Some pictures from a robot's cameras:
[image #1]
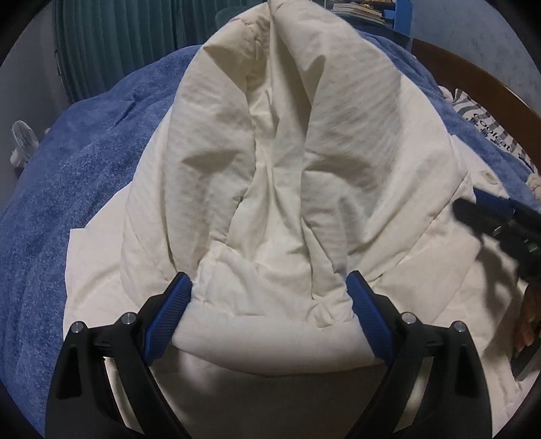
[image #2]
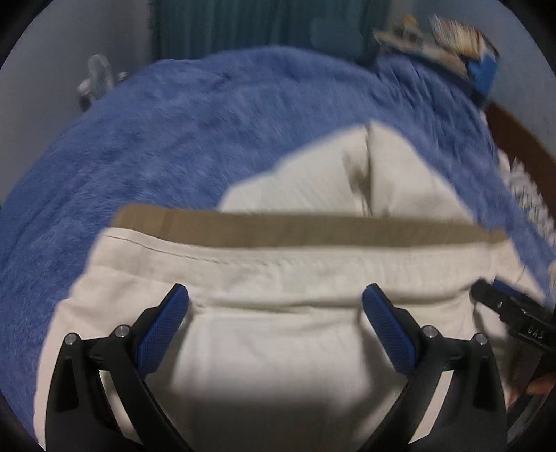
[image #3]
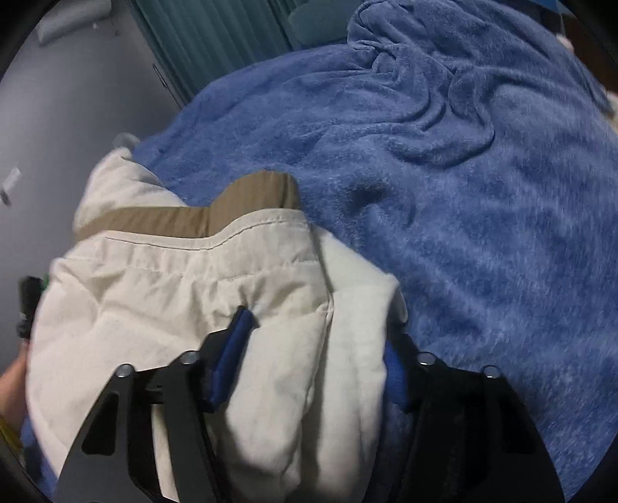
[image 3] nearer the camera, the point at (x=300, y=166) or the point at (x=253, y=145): the point at (x=300, y=166)
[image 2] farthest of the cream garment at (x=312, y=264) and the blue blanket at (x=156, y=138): the blue blanket
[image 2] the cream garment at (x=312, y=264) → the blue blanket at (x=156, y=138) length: 12.4 in
